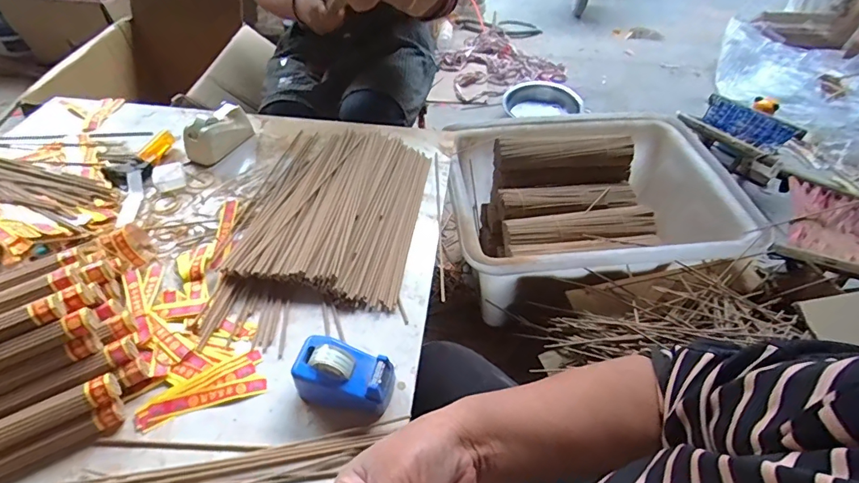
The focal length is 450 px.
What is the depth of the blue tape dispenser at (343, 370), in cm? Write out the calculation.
Opposite edges: (294, 362), (392, 394)
Actual size: about 10.9 cm
Apparent size = sqrt((392 - 294)^2 + (394 - 362)^2) = 103 px
Depth = focal length * actual size / apparent size = 450 * 10.9 / 103 = 47.6 cm
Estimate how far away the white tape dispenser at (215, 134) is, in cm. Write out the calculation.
Opposite edges: (187, 156), (245, 112)
Actual size: about 12.5 cm
Apparent size = sqrt((245 - 187)^2 + (156 - 112)^2) = 73 px
Depth = focal length * actual size / apparent size = 450 * 12.5 / 73 = 77.1 cm
